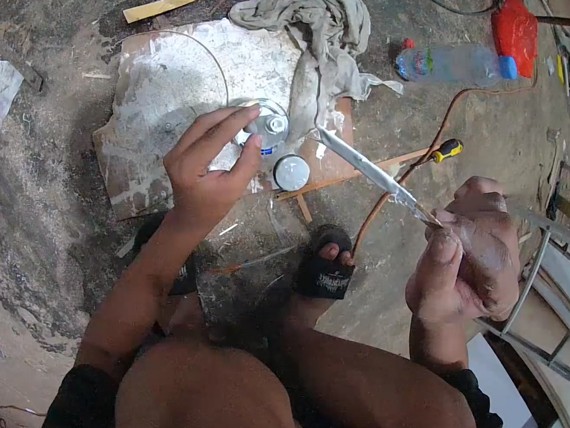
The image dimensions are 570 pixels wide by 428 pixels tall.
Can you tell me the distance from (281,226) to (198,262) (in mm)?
160

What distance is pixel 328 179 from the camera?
45.9 centimetres

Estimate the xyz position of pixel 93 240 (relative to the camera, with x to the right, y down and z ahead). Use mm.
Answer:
(-324, 44, 368)

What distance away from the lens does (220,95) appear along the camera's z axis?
351 millimetres

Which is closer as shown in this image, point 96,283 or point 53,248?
point 53,248

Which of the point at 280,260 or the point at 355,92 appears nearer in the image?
the point at 355,92

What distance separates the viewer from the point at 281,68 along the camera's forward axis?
1.193 feet

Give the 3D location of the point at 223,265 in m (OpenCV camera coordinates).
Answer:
(-0.109, 0.093, 0.465)

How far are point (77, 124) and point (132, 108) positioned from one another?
0.096 metres

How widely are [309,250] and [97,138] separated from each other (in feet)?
1.358

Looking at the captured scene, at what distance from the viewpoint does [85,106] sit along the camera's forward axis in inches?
11.48

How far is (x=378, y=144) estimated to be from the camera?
18.48 inches

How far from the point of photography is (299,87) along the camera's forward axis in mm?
363

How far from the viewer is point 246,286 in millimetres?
495

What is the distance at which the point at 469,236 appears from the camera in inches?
4.38

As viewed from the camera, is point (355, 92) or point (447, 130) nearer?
point (355, 92)

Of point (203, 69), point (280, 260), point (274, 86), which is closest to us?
point (203, 69)

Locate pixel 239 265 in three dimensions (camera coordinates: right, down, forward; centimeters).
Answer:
(-8.1, 9.3, 47.5)

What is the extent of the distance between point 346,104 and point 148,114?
315 millimetres

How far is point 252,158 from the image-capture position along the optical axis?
24.9 cm

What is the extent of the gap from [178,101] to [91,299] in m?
0.397

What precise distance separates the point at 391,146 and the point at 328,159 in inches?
5.68

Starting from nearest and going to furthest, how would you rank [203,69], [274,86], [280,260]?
[203,69] < [274,86] < [280,260]
